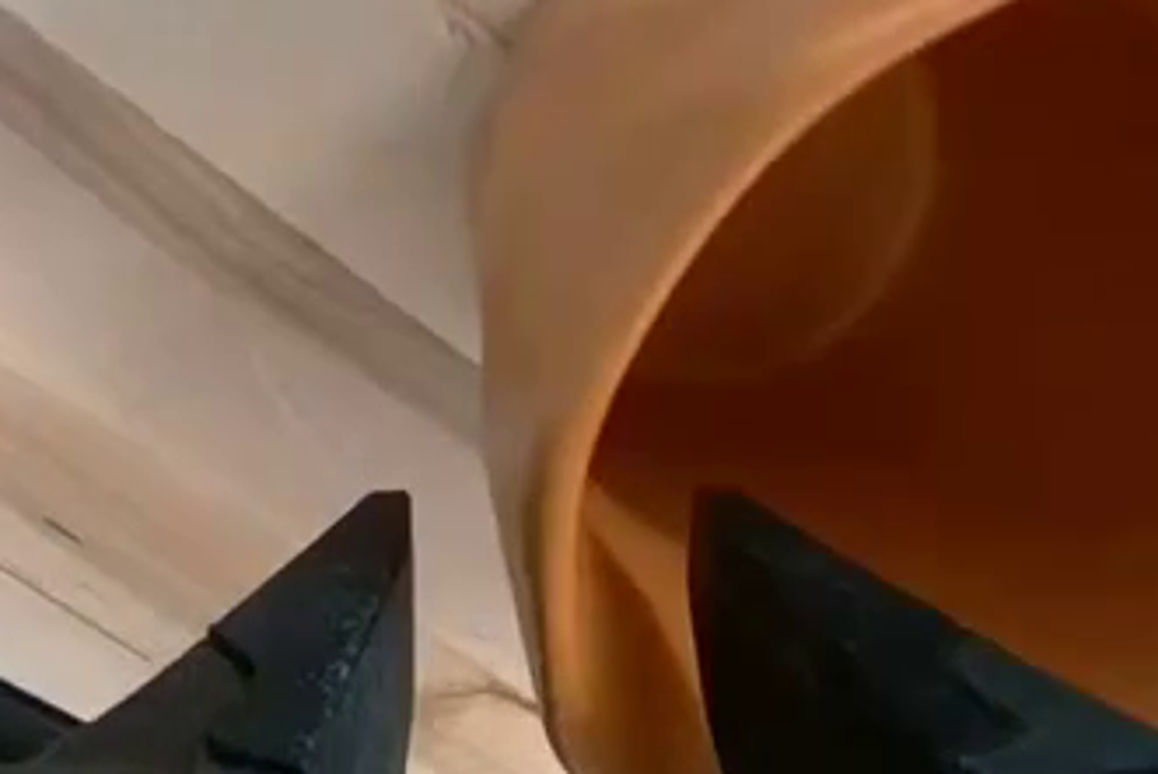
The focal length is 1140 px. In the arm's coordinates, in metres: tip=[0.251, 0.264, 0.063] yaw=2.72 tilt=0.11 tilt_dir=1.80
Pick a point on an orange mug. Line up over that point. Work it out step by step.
Orange mug: pixel (1019, 183)
Spot straight below the gripper: (564, 538)
Error right in the picture: about 0.063 m
Error up in the picture: about 0.021 m
Picture right, in the arm's axes = (cos(yaw), sin(yaw)) = (cos(2.72), sin(2.72)) = (-0.912, 0.409)
Picture up, in the arm's axes = (-sin(yaw), cos(yaw)) = (-0.409, -0.912)
Move = error right * picture right + error up * picture up = 0.063 * (-0.912, 0.409) + 0.021 * (-0.409, -0.912) = (-0.066, 0.007) m
New position = tip + move = (0.251, 0.264) + (-0.066, 0.007) = (0.185, 0.271) m
Length of the move = sqrt((-0.066)^2 + 0.007^2) = 0.066 m
Lined up before moving (within 0.02 m)? 0.066 >= 0.02, so no
